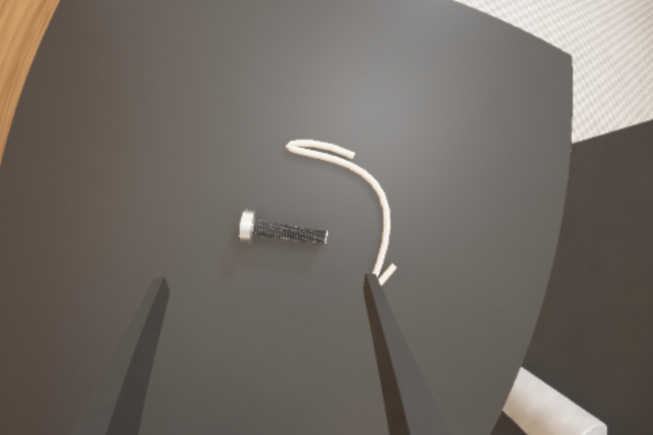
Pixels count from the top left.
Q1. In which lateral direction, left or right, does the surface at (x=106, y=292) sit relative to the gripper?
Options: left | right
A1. left

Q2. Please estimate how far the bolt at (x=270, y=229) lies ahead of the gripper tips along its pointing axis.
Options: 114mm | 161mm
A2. 161mm

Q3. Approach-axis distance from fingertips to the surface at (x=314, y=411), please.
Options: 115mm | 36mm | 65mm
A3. 65mm

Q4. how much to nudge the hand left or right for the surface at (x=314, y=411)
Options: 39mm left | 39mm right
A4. 39mm right

